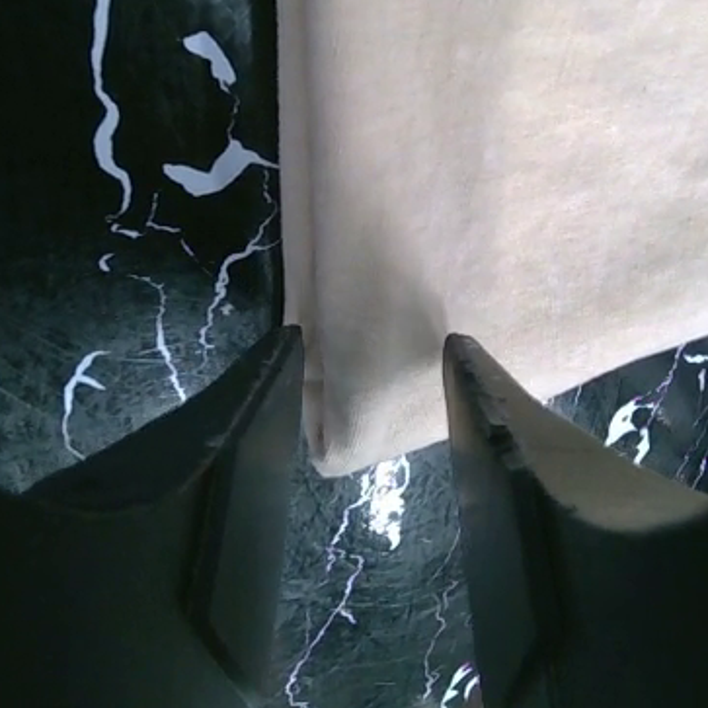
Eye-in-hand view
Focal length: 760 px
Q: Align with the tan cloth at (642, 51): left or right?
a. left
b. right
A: b
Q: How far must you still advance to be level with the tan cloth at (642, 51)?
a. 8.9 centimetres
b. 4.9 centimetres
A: b
